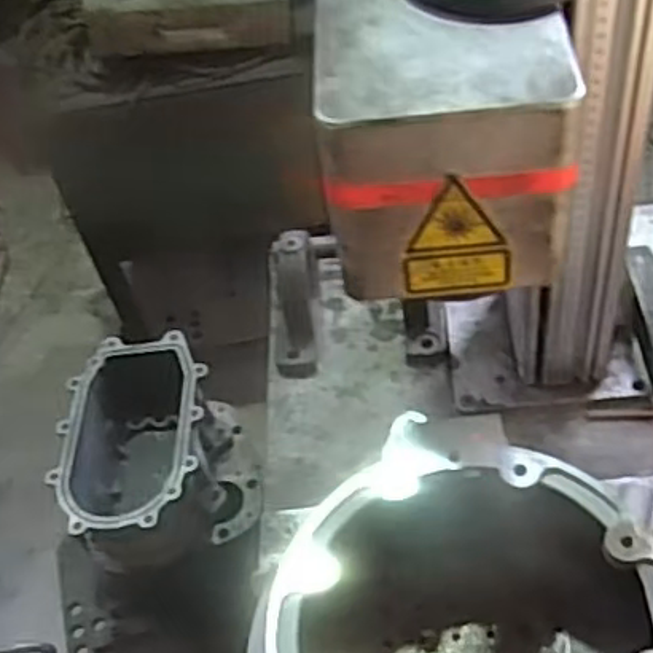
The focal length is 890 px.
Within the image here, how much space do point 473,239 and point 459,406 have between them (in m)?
0.422

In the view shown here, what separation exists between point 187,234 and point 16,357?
449 mm

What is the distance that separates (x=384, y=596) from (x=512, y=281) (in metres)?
0.362

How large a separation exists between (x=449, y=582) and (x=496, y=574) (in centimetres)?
3.6

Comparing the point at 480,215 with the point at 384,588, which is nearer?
the point at 480,215

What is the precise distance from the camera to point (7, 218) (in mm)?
2326

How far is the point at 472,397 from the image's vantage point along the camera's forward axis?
771 millimetres

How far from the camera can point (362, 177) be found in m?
0.346

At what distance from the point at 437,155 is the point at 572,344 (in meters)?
0.431

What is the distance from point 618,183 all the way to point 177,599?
0.813m

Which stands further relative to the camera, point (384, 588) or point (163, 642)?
point (163, 642)

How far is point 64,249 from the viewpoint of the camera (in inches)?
85.27

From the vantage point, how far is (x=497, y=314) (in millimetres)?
832

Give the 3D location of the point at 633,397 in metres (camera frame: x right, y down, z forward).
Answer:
(0.268, 0.062, 0.754)

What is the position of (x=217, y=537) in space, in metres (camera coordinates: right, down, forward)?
(-0.131, 0.259, 1.087)

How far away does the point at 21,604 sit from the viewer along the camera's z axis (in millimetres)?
1536

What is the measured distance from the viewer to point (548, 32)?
349mm

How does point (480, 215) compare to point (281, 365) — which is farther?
point (281, 365)

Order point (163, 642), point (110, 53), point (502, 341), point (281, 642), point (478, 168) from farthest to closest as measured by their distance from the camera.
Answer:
point (110, 53) > point (163, 642) > point (502, 341) > point (281, 642) > point (478, 168)

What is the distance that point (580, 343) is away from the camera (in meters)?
0.725

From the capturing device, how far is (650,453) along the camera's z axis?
72.0 cm

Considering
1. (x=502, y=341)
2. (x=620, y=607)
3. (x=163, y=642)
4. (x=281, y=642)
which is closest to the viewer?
(x=281, y=642)

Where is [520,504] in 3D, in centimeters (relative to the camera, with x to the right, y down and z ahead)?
(15.2, 13.9, 67.7)
